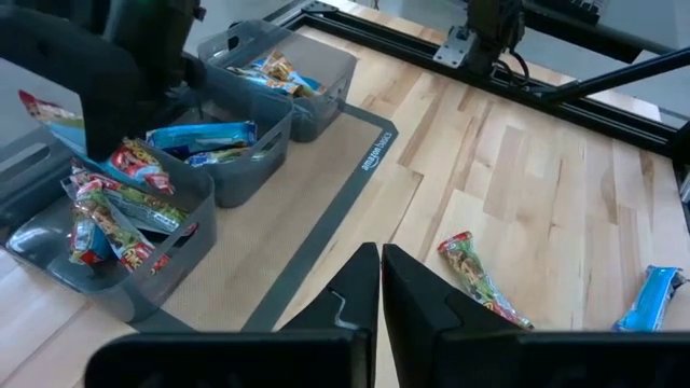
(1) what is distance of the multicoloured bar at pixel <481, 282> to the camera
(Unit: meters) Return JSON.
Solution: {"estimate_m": 0.364}
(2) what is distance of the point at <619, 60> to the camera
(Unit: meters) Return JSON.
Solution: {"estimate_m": 0.800}
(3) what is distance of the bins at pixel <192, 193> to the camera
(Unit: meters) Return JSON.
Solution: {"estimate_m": 0.356}
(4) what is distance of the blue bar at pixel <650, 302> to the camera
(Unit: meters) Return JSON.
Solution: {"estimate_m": 0.375}
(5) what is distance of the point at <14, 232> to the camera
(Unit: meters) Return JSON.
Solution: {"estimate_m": 0.348}
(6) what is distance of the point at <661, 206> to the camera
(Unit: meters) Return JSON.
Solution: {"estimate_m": 0.507}
